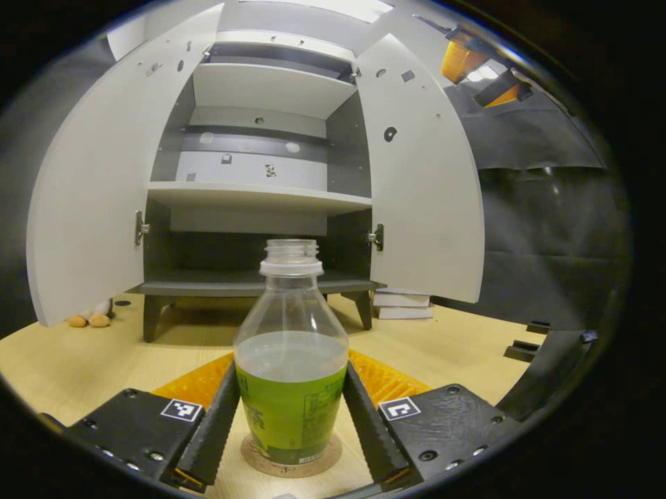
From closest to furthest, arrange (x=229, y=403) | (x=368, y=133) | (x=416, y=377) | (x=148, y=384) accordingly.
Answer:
(x=229, y=403)
(x=148, y=384)
(x=416, y=377)
(x=368, y=133)

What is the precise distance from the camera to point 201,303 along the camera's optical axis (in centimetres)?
56.8

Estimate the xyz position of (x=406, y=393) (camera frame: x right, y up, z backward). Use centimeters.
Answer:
(4.1, -8.0, -8.5)

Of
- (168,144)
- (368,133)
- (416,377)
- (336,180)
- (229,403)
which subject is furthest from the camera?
(336,180)

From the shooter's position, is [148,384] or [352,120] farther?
[352,120]

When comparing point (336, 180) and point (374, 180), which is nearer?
point (374, 180)

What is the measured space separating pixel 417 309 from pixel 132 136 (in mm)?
728

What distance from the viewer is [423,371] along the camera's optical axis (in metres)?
0.306

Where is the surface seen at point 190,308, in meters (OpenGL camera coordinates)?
(-0.396, -0.192, -0.512)

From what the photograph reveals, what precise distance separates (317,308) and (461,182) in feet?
0.974

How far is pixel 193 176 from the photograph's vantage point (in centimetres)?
50.4

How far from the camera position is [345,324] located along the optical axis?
1.693ft

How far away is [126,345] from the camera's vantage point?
24.0 cm

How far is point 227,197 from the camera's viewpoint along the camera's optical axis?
373mm

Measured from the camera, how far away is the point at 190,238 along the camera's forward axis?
50.4cm

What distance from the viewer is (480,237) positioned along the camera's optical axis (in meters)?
0.253

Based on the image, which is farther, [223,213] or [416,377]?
[223,213]

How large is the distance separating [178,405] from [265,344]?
0.054m

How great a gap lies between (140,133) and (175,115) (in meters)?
0.239

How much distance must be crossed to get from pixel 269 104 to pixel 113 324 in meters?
0.865

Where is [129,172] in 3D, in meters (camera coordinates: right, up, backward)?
(-0.268, 0.124, -0.187)

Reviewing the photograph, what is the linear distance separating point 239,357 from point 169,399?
0.045 meters

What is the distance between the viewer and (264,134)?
0.598 metres
